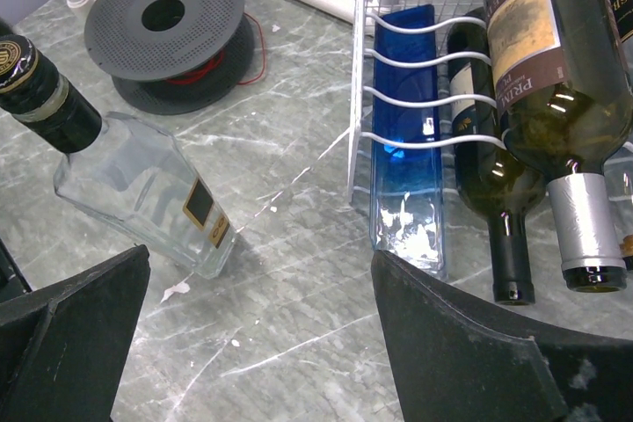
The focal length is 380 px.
(1) which one's farther from the fingertips, the spool located at (x=171, y=46) or the brown label located at (x=528, y=68)?
Solution: spool
(2) In the frame, is the wine bottle located at (x=563, y=88) left or right of the gripper jaws?
Solution: right
(3) Is advancing the gripper 3 inches too little to take its fingertips up to the wine bottle located at (x=563, y=88)? (Y/N)
Solution: Y
